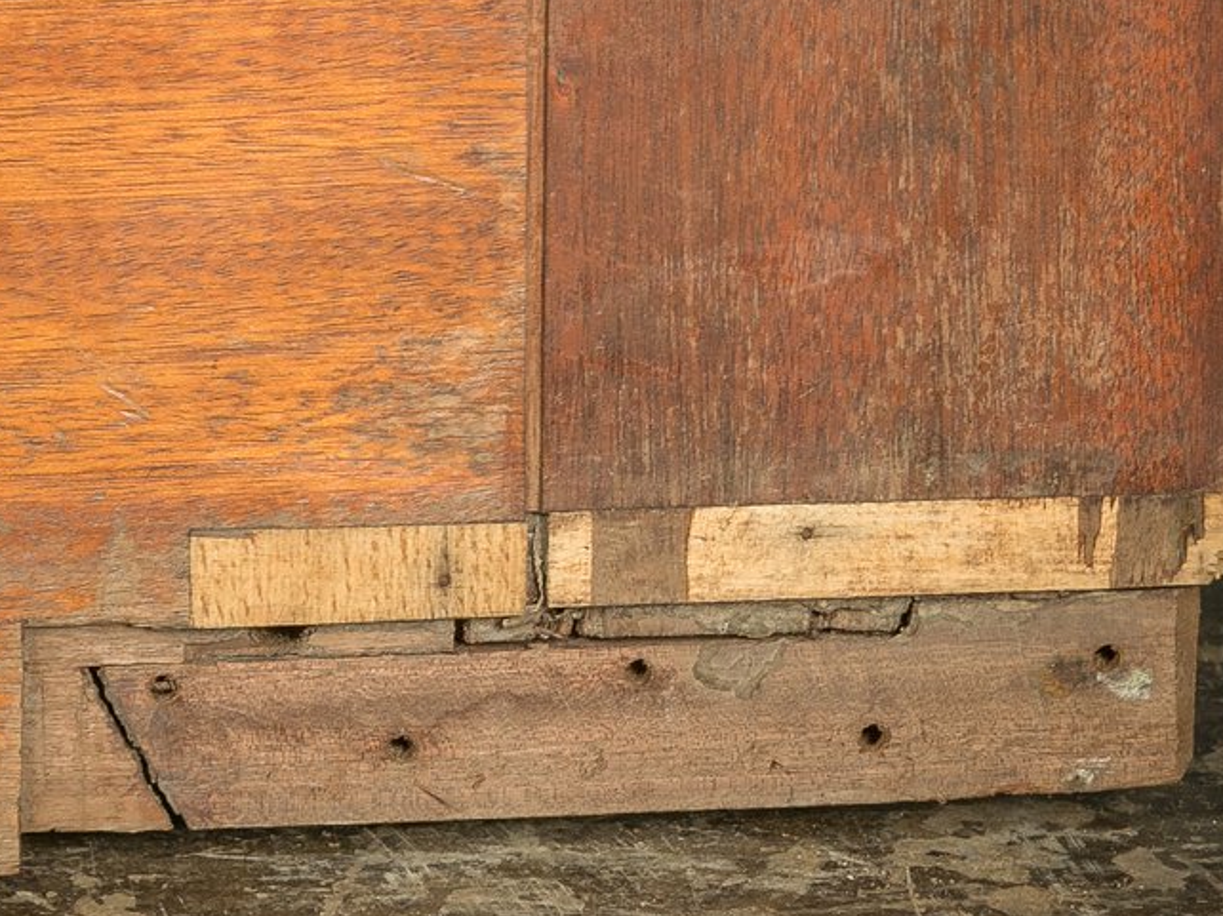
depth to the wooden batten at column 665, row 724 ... 58.0 cm.
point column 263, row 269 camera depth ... 55.5 cm.
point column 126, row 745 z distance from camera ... 56.8 cm.
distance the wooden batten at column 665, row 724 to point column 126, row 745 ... 8.6 cm.
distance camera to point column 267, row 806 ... 57.3 cm.
